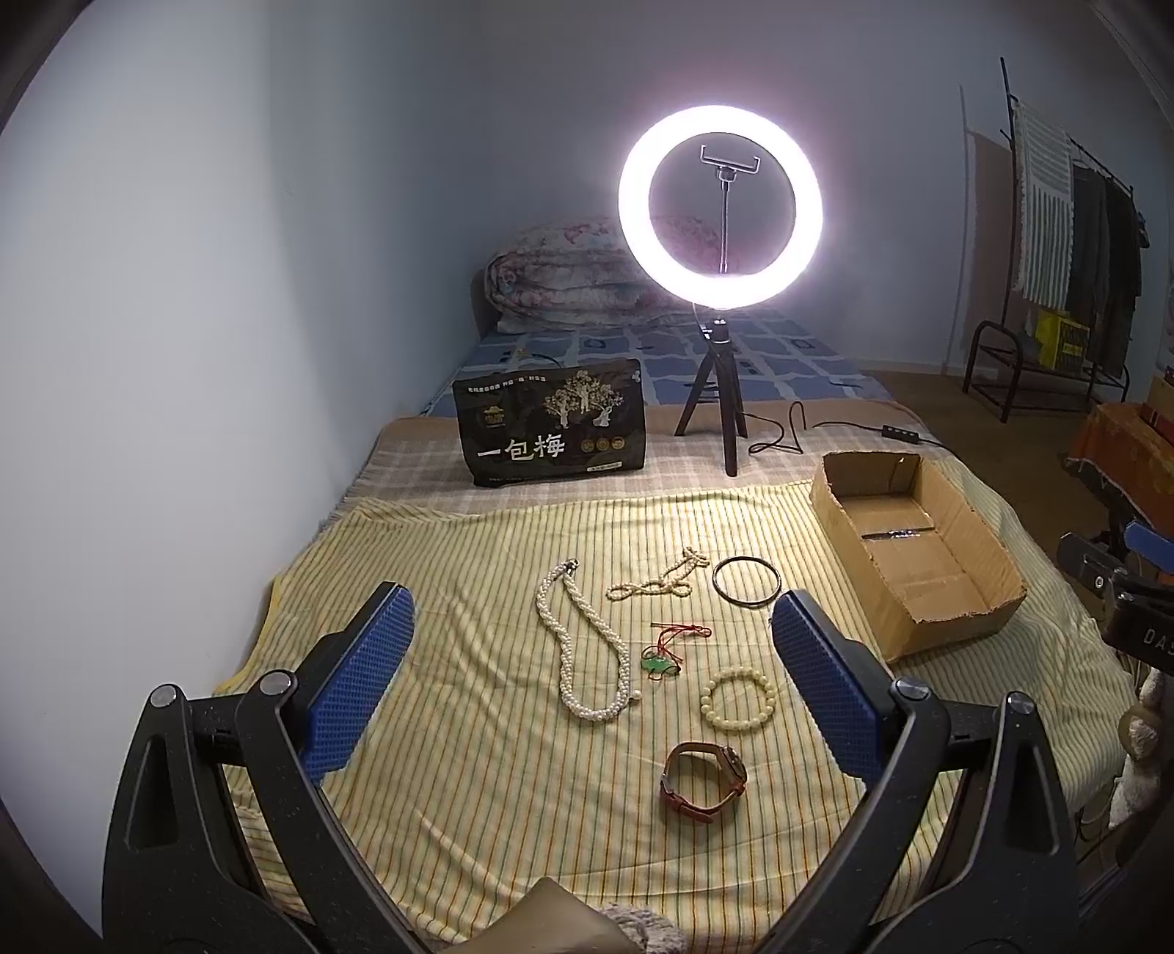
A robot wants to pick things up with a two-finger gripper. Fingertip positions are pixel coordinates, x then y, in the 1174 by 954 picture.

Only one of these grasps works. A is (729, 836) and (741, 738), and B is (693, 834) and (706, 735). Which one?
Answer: B

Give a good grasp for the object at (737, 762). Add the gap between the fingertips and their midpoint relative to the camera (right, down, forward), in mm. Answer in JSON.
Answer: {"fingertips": [[650, 761], [754, 803]], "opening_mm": 83, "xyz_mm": [79, 223, 250]}

